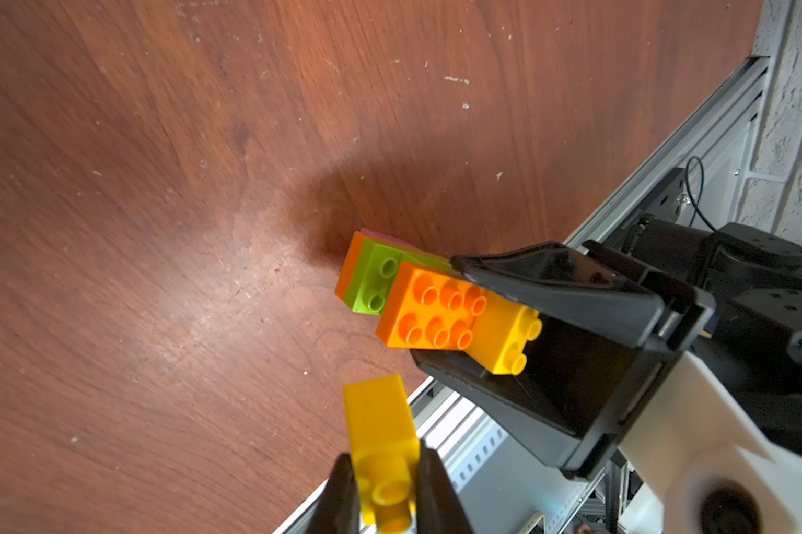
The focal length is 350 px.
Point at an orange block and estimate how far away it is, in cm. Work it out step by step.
Location: (433, 308)
Endpoints: (420, 347), (445, 274)
Size in the image = √((445 − 420)² + (347 − 274)²) = 77 px
Physical size ≈ 3.0 cm
Depth = focal length × physical size ÷ size in the image = 350 × 3.0 ÷ 77 = 13.6 cm
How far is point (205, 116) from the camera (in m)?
0.139
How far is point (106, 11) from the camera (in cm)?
11.5
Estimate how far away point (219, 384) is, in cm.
18.1
